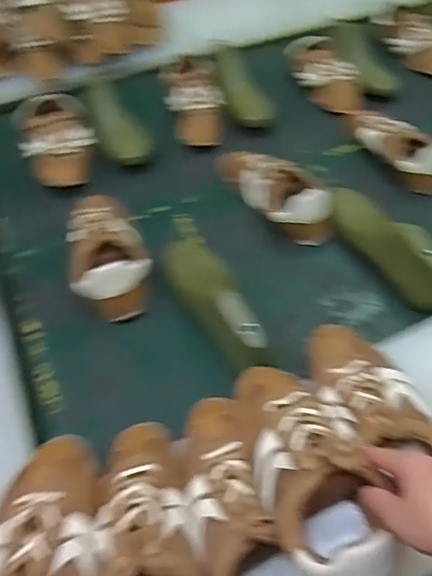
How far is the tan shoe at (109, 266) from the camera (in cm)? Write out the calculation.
Opposite edges: (106, 195), (113, 322)
Real span across the view ~ 19.1 cm
Apparent span = sqrt((113 - 106)**2 + (322 - 195)**2) = 127 px
Focal length ~ 510 px
Depth = focal length * real span / apparent span = 510 * 19.1 / 127 = 76.7 cm
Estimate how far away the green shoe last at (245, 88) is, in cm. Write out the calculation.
Opposite edges: (216, 49), (268, 127)
Real span across the view ~ 19.2 cm
Apparent span = sqrt((268 - 216)**2 + (127 - 49)**2) = 94 px
Depth = focal length * real span / apparent span = 510 * 19.2 / 94 = 104.2 cm
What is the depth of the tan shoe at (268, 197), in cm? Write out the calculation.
Opposite edges: (222, 154), (329, 238)
Real span across the view ~ 22.6 cm
Apparent span = sqrt((329 - 222)**2 + (238 - 154)**2) = 136 px
Depth = focal length * real span / apparent span = 510 * 22.6 / 136 = 84.8 cm
